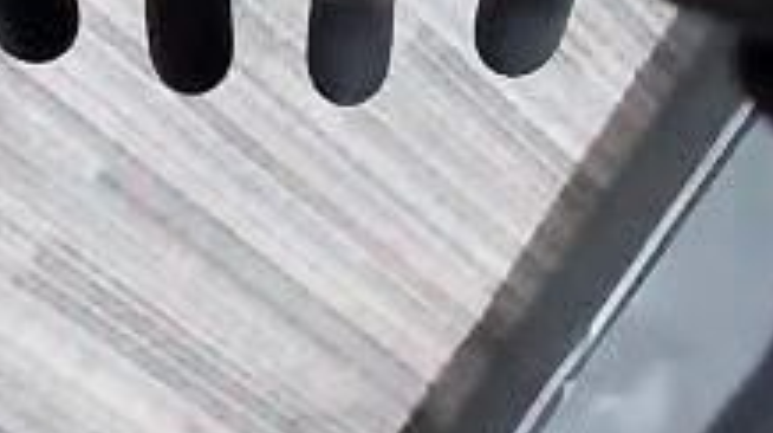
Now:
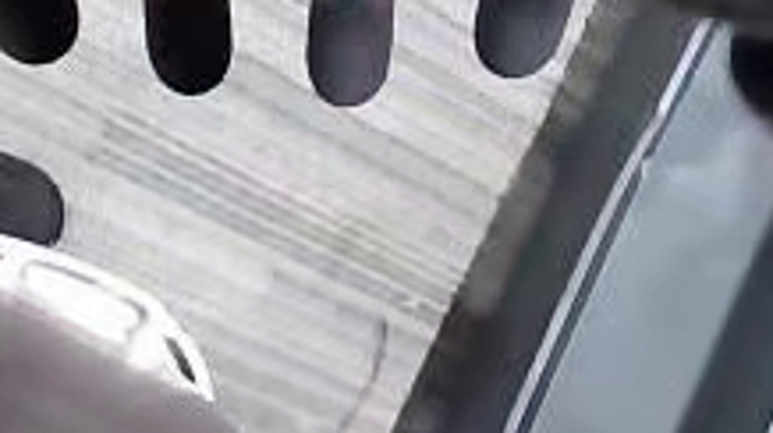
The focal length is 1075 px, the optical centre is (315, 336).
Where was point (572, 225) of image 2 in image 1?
[493, 428]
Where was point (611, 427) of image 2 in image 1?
out of view
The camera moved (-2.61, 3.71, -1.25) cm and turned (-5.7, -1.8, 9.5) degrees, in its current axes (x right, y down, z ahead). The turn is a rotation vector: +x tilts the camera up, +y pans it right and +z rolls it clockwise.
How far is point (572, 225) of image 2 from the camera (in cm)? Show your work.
Match in image 1: (493, 428)
Lens distortion: small
Corrected for the turn = (493, 428) rotated by (5.7, 1.8, -9.5) degrees = (531, 288)
Parallax in y = 288 − 225 = 63 px
Pixels from centre = 288 − 336 = -48 px
Depth = (focal length × move down − pixels from centre × move ahead) / parallax = (1075 × 3.71 − (-48) × (-1.25)) / 63 = (3988.25 − 60) / 63 = 3928.25 / 63 = 62.4 cm
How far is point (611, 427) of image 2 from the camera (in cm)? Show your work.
Match in image 1: out of view, so can't triangulate
Estimated depth ≈ 60.3 cm
